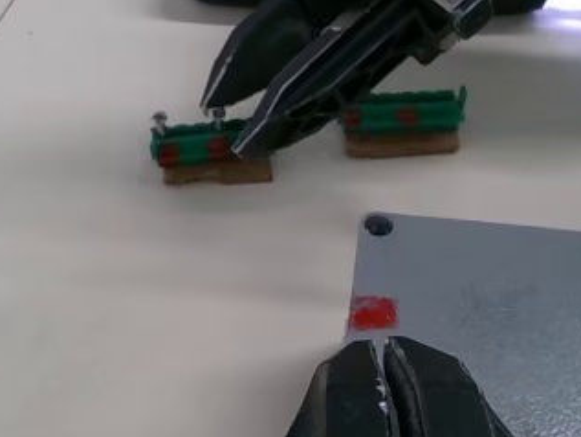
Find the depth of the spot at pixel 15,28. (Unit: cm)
I'd estimate 32.7 cm.

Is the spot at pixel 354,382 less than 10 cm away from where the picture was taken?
yep

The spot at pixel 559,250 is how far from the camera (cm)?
The camera is 17.0 cm from the spot at pixel 559,250.

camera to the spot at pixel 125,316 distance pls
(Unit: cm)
The spot at pixel 125,316 sits about 21.9 cm away.

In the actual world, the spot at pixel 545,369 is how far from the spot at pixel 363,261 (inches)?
1.9 in

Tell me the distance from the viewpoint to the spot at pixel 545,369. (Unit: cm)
That's 14.7 cm.

